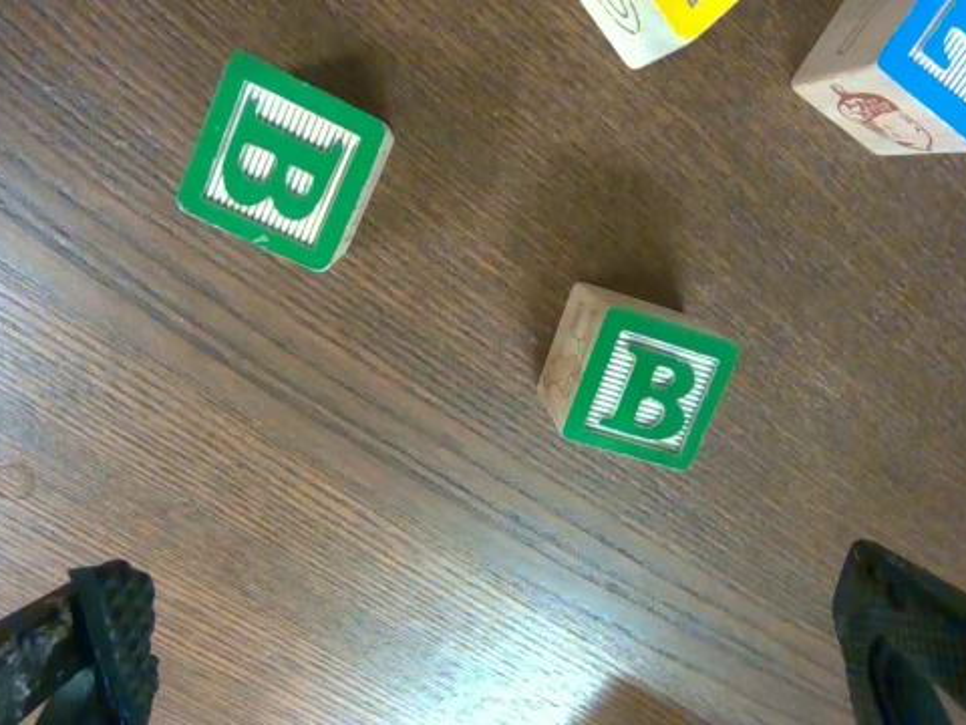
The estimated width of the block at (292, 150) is 32 millimeters.
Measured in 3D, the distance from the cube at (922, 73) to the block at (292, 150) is 119 millimeters.
